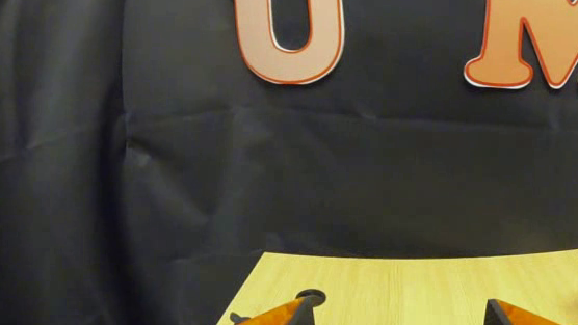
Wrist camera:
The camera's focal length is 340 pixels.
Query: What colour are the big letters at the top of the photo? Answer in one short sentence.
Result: The letters are orange with pale edges.
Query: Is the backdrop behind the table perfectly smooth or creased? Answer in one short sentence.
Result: The backdrop is creased, with visible folds and wrinkles.
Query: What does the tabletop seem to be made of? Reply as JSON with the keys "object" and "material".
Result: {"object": "tabletop", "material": "wood or wood-effect board"}
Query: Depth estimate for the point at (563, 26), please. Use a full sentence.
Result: Measured from the camera, the point at (563, 26) is 38.1 cm away.
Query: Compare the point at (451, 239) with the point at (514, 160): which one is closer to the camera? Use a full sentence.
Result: The nearer to the camera, of the point at (451, 239) and the point at (514, 160), is the point at (514, 160).
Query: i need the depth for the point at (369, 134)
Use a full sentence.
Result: The camera depth at the point at (369, 134) is 59.2 cm.
